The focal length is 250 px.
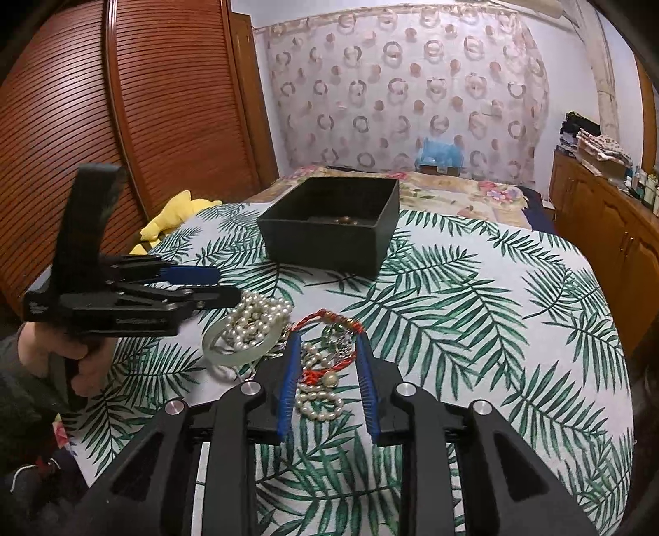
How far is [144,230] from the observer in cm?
60.2

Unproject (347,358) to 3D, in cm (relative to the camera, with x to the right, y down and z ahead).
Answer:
(1.4, 5.9, 18.0)

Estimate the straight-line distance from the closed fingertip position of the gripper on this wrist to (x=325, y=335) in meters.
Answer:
0.07

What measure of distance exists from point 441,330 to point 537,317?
3.90 inches

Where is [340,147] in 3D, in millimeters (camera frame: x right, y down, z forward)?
(112, -1134, 1995)

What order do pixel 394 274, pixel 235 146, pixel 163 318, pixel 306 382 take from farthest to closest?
pixel 235 146
pixel 394 274
pixel 306 382
pixel 163 318

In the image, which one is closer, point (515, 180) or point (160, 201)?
point (160, 201)

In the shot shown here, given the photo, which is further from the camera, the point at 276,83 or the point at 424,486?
the point at 276,83

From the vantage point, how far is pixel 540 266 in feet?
0.71

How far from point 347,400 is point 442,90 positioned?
209.7 cm

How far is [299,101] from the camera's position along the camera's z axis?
1827mm

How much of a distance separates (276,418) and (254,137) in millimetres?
1542

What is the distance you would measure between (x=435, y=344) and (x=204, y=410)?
16.3 cm

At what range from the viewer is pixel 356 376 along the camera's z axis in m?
0.17

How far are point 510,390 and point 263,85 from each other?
2.58m

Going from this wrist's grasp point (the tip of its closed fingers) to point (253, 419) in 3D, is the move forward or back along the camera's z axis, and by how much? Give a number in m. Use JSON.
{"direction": "back", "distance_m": 0.064}

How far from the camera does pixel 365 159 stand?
6.524 ft

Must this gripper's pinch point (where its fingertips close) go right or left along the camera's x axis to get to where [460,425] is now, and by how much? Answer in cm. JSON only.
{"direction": "right", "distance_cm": 4.1}

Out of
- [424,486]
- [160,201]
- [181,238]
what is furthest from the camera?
[160,201]

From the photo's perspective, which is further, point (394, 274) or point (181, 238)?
point (181, 238)

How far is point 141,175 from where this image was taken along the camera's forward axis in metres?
0.73

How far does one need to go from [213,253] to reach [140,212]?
2.592 feet

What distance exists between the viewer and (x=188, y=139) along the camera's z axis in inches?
35.18

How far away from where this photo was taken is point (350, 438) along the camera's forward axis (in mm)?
135

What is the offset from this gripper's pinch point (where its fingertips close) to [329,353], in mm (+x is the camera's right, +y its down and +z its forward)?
(0, 20, 57)

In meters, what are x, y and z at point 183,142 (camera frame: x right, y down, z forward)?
(-0.640, -0.600, 0.870)

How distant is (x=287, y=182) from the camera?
134.4 centimetres
